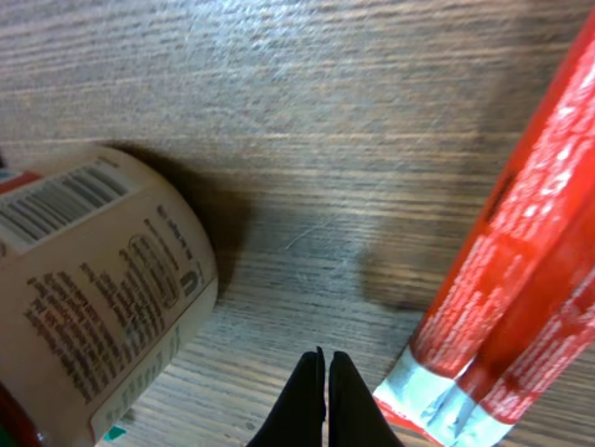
The point at column 351, row 142 lies at roughly 8.7 cm from the camera.
The Euclidean distance from the point at column 58, row 272 to the point at column 217, row 345 measures 7.6 cm.
Looking through the camera, the point at column 358, row 328 is about 11.2 cm away.
